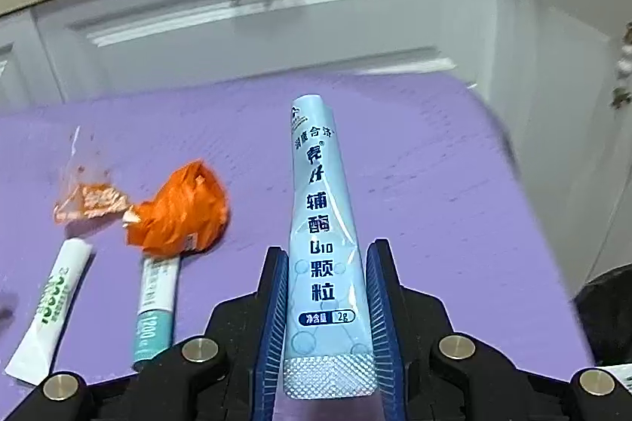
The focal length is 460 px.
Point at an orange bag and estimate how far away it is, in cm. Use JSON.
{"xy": [188, 213], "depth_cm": 23.1}
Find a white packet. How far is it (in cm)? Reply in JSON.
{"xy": [32, 359], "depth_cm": 18.0}
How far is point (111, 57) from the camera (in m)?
0.71
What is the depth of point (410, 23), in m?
0.80
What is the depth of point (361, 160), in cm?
30.4
